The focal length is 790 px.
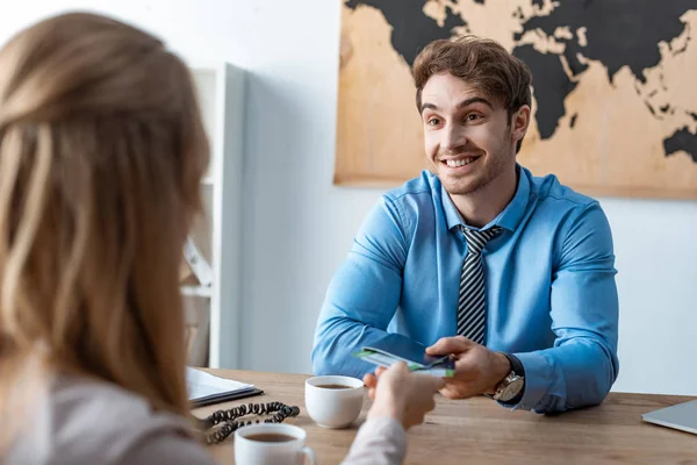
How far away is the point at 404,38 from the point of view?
2.96m

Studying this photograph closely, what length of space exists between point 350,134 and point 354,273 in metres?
1.23

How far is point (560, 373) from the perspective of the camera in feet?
5.00

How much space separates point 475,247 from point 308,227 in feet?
4.10

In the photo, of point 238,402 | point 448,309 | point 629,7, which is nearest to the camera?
point 238,402

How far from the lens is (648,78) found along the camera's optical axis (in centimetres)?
281

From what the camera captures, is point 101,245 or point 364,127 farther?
point 364,127

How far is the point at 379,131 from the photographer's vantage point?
3006mm

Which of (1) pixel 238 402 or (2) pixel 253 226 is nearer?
(1) pixel 238 402

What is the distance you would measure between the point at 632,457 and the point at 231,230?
2042 millimetres

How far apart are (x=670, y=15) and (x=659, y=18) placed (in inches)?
1.5

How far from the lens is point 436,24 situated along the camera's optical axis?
9.62 feet

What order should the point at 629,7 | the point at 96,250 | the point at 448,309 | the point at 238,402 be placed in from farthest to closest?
the point at 629,7 > the point at 448,309 > the point at 238,402 > the point at 96,250

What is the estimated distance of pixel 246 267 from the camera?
10.3 feet

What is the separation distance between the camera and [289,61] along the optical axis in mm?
3068

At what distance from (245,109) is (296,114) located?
209 millimetres

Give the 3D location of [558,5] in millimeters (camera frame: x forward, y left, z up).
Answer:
(2855, -756, 818)

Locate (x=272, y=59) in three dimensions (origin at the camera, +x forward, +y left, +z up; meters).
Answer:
(3.08, 0.30, 0.67)

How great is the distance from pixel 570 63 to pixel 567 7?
0.20 m

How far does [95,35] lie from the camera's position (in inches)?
28.3

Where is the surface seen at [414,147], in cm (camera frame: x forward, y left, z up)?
(299, -25, 32)

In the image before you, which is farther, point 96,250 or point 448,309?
point 448,309

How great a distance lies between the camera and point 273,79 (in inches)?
121
